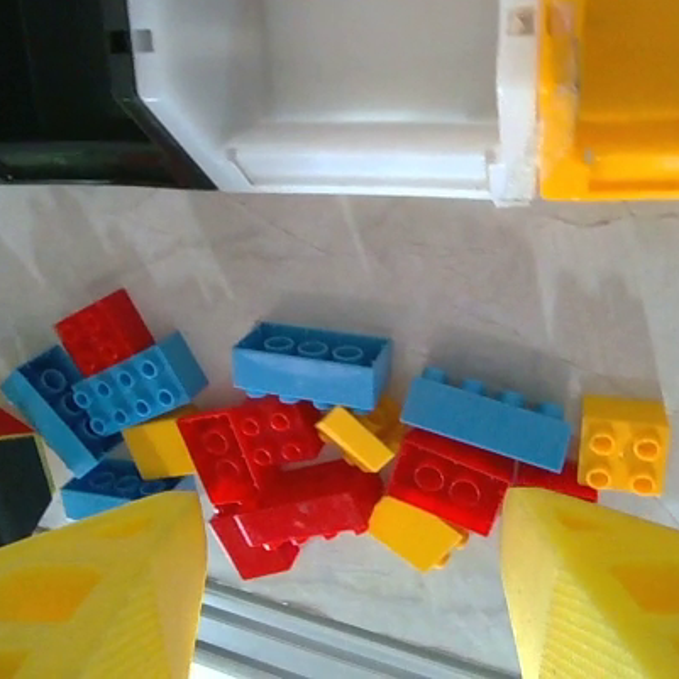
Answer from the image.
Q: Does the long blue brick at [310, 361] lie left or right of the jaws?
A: left
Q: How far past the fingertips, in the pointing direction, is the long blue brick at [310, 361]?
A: 16.3 centimetres
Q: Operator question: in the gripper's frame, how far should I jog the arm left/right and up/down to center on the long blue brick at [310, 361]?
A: left: 1.4 centimetres, down: 8.1 centimetres
